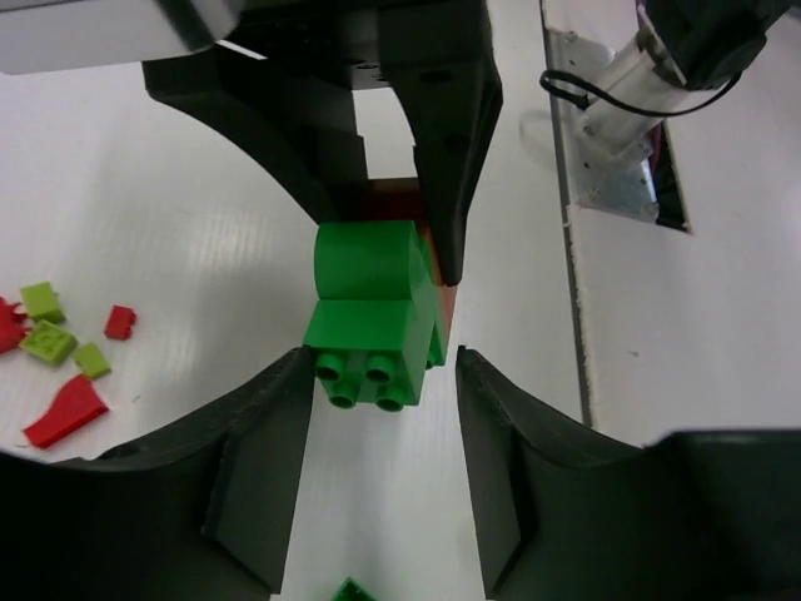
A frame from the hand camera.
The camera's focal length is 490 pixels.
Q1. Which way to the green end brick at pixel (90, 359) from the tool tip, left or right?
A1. left

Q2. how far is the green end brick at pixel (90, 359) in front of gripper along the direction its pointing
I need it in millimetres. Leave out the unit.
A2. 53

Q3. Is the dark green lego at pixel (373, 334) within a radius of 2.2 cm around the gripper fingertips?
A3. Yes

